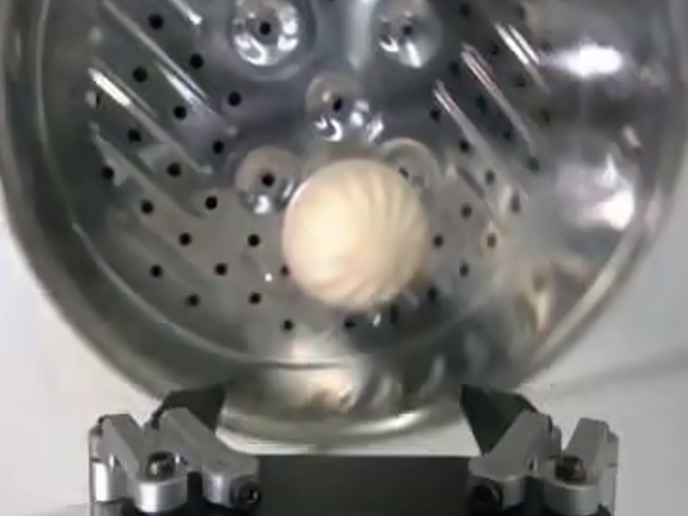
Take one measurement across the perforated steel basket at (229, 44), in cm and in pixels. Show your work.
Real size ≈ 29.2 cm
Edges: (0, 170), (677, 170)
Size in pixels = 677 − 0 = 677 px
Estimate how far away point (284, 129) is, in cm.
32.0
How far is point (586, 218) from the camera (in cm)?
32.2
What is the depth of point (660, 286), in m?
0.588
